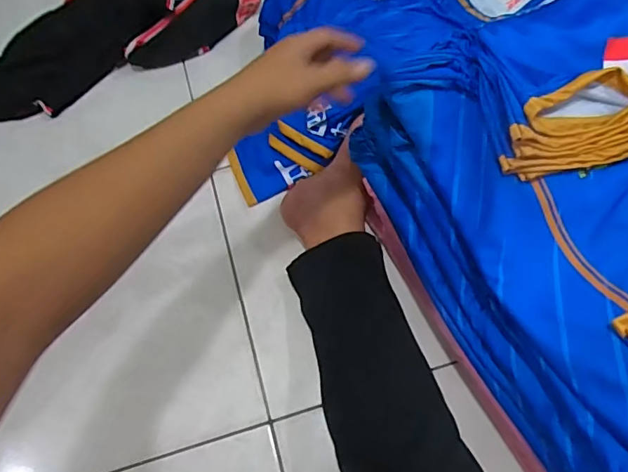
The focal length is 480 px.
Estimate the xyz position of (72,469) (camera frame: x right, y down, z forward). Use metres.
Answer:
(-0.336, 0.324, 0.682)

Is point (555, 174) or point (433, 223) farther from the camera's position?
point (433, 223)

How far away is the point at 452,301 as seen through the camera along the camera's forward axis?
566 millimetres

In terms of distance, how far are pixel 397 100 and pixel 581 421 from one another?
1.135ft

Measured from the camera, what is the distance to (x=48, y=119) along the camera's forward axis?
0.897m

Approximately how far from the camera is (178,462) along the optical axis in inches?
24.56

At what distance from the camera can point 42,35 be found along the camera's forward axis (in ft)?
3.025

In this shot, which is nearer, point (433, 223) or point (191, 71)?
point (433, 223)

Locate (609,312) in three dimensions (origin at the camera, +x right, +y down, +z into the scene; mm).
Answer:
(267, 69, 437)

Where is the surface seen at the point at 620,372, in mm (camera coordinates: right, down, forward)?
(254, 113, 402)

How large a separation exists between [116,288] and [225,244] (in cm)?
16.6

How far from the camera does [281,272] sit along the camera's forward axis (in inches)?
27.96

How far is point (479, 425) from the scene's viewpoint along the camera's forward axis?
60.5cm

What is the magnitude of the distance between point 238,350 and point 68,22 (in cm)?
72.5

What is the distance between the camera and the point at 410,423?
52.0 cm

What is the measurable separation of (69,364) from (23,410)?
0.071 m

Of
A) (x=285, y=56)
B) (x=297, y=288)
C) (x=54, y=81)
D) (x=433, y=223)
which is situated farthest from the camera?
(x=54, y=81)

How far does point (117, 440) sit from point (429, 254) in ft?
1.760

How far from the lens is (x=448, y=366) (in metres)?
0.636

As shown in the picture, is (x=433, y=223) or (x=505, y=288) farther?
(x=433, y=223)

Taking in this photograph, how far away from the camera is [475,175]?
0.500m

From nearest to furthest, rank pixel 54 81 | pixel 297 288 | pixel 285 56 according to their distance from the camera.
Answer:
pixel 285 56 < pixel 297 288 < pixel 54 81

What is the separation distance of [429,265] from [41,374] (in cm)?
50.0
